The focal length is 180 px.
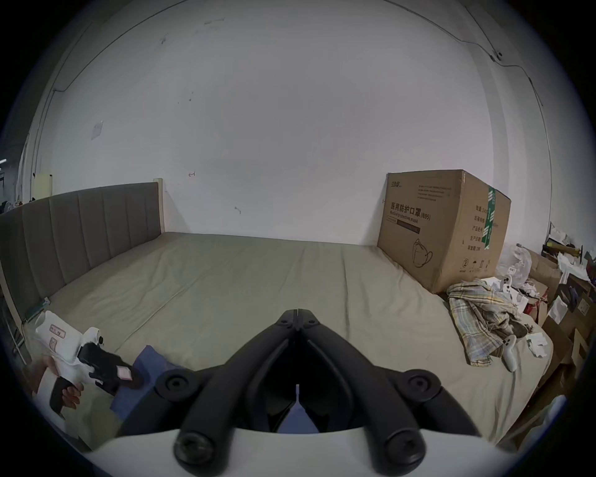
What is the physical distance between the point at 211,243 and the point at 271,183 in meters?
0.48

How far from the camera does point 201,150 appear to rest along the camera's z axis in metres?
0.91

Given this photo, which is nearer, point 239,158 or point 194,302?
point 194,302

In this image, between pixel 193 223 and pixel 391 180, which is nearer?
pixel 391 180

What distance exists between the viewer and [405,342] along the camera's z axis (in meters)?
0.33

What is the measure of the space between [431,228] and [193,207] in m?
1.32

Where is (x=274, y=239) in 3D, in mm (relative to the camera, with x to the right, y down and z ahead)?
(-139, 3, 1066)

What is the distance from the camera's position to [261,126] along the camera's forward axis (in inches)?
35.15

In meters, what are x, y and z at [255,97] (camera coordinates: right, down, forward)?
(-0.255, -0.861, 0.831)

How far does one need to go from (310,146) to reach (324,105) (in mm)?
285

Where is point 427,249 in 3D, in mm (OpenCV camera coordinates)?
(562, 45, 628)

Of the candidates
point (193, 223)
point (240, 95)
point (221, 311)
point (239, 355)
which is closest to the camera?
point (239, 355)

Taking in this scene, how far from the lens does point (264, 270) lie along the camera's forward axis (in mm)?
660

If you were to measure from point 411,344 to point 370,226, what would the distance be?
85.7 cm

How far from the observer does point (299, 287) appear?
56.9 cm

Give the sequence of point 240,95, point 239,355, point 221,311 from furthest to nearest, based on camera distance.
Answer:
point 240,95, point 221,311, point 239,355

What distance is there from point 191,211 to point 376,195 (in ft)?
3.94

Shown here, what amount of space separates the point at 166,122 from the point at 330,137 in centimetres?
113.7

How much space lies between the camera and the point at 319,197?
1027mm

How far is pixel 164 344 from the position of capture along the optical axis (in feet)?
0.85

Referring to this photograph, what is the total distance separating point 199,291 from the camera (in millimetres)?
473

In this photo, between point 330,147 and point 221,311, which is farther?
point 330,147

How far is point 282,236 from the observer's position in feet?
3.57
